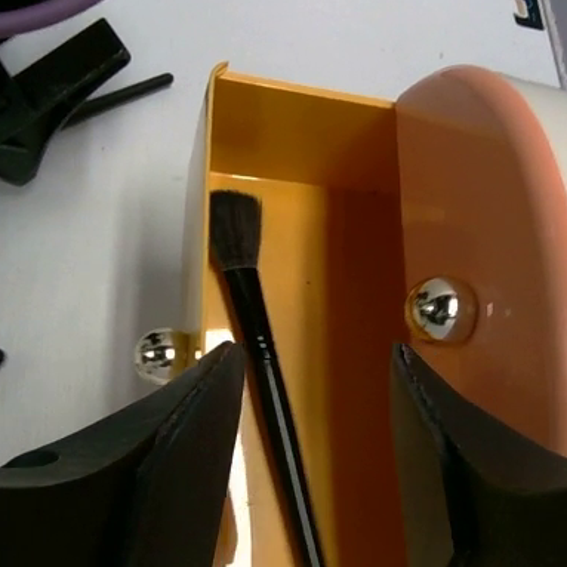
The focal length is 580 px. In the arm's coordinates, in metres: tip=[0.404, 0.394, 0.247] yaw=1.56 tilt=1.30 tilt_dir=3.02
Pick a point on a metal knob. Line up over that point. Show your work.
Metal knob: at (443, 305)
Where the gripper would land: (196, 454)
Error right in the picture ~ 0.043 m
Error up in the picture ~ 0.022 m
Picture right, in the arm's axes = (cos(yaw), sin(yaw)) = (cos(1.56), sin(1.56)) = (0.011, 1.000)
Picture up, in the arm's axes = (-sin(yaw), cos(yaw)) = (-1.000, 0.011)
Move = error right * picture right + error up * picture up = 0.043 * (0.011, 1.000) + 0.022 * (-1.000, 0.011) = (-0.022, 0.043) m
New position = tip + move = (0.404, 0.394) + (-0.022, 0.043) = (0.382, 0.437) m
Length of the move = sqrt((-0.022)**2 + 0.043**2) = 0.048 m
Lined up before the move (within 0.02 m)? 0.048 >= 0.02, so no
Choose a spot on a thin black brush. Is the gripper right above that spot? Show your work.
Thin black brush: at (236, 210)
Where the gripper would land: (196, 454)
Error right in the picture ~ -0.008 m, ignoring height (the point only appears right of the landing spot because of the viewpoint)
Error up in the picture ~ 0.095 m
Picture right, in the arm's axes = (cos(yaw), sin(yaw)) = (cos(1.56), sin(1.56)) = (0.011, 1.000)
Picture up, in the arm's axes = (-sin(yaw), cos(yaw)) = (-1.000, 0.011)
Move = error right * picture right + error up * picture up = -0.008 * (0.011, 1.000) + 0.095 * (-1.000, 0.011) = (-0.095, -0.007) m
New position = tip + move = (0.404, 0.394) + (-0.095, -0.007) = (0.309, 0.387) m
Length of the move = sqrt((-0.095)**2 + (-0.007)**2) = 0.095 m
Lined up (within 0.02 m)? 0.095 >= 0.02, so no
